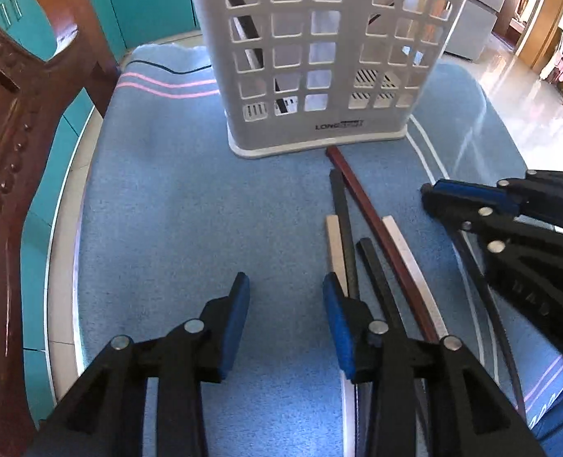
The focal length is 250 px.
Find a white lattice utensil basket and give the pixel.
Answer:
[316, 48]

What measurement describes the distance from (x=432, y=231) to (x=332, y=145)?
8.7 centimetres

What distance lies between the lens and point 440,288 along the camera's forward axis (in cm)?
12.3

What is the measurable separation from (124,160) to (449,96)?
0.962ft

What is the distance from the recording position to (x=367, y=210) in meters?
0.141

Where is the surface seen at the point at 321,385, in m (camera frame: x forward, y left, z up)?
(0.105, -0.019, -0.077)

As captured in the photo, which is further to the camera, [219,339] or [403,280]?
[403,280]

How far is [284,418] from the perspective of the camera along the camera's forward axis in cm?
9.8

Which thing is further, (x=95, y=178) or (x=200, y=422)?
(x=95, y=178)

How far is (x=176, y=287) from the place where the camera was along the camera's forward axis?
0.125m

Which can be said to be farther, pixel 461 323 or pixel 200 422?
pixel 461 323

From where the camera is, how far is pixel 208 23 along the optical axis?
77 mm

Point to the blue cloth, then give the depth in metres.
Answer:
[181, 216], 0.143 metres

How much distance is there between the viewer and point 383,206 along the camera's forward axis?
145 mm

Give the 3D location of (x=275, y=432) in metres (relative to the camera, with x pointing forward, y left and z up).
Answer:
(0.095, 0.003, -0.102)

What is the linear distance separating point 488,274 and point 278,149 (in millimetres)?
142

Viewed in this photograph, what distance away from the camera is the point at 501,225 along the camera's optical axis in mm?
90

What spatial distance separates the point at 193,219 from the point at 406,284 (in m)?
0.127

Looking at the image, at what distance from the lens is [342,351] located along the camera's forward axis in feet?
0.265
